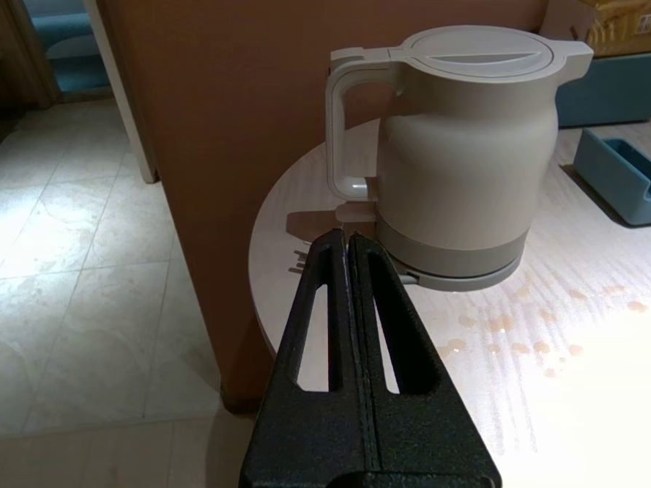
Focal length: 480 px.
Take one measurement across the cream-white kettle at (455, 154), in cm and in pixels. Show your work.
Physical size ≈ 18.6 cm
Opposite edges: (326, 130), (545, 172)
Apparent size = √((545 − 326)² + (172 − 130)²) = 223 px
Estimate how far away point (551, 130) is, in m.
0.379
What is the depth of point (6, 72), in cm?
255.2
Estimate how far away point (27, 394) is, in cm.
133.0
